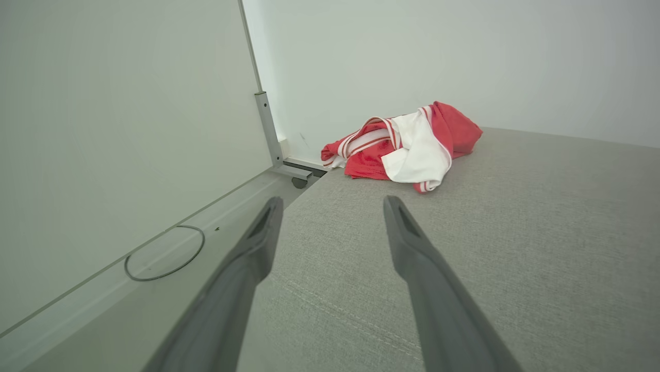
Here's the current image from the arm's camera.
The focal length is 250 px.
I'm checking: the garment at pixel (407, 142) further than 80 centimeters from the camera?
no

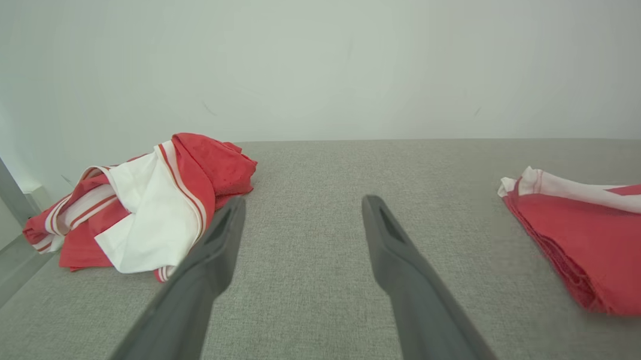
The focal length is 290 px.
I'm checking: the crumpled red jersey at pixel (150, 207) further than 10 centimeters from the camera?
yes

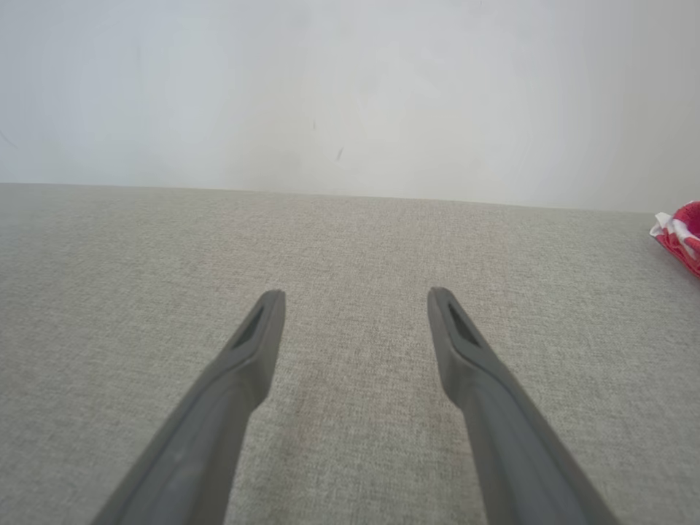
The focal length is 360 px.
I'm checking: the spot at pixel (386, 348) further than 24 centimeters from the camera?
no

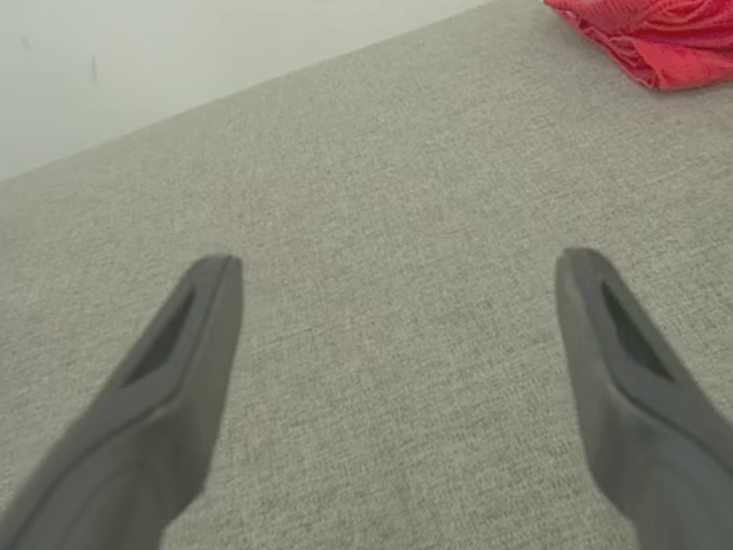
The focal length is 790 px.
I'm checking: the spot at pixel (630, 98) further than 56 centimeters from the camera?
no

